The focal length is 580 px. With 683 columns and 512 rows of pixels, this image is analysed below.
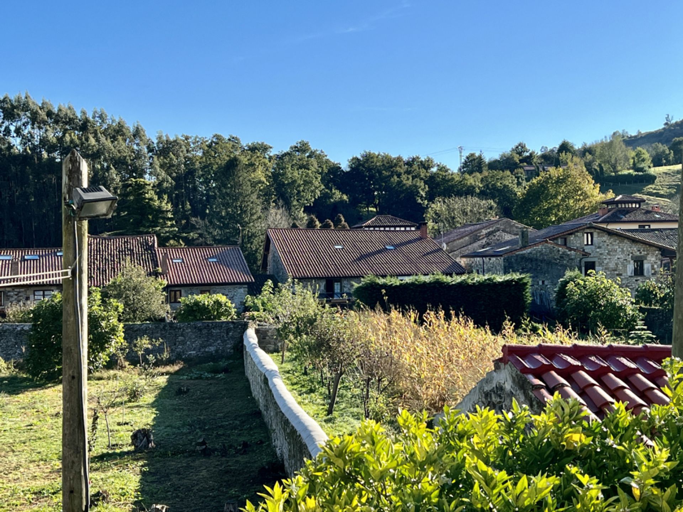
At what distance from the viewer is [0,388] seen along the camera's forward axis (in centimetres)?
1536

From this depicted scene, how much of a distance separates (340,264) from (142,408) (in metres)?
20.1

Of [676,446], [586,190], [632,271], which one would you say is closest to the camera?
[676,446]

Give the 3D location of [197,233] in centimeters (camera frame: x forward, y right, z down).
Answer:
(5156, -1286, -206)

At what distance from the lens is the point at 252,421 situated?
1130 cm

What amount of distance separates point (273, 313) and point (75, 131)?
4280cm

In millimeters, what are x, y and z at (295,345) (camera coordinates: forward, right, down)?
(13336, -1076, 2065)

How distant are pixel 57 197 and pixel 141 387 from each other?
40.3m

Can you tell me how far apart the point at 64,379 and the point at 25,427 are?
25.5ft

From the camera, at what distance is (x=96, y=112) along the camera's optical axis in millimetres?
54594

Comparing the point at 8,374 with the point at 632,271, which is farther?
the point at 632,271

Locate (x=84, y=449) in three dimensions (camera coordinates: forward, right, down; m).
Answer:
(4.77, -2.13, 1.60)

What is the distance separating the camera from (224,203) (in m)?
52.4

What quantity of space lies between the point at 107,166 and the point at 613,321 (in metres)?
43.1

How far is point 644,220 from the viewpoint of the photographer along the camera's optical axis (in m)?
45.6

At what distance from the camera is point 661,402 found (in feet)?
12.5

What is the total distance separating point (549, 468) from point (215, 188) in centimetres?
5383

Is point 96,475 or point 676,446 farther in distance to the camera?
point 96,475

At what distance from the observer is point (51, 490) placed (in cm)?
777

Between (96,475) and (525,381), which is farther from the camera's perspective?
(96,475)

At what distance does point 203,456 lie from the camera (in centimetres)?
930

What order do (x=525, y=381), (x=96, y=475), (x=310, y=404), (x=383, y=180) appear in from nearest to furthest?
(x=525, y=381)
(x=96, y=475)
(x=310, y=404)
(x=383, y=180)

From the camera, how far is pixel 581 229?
3072 cm
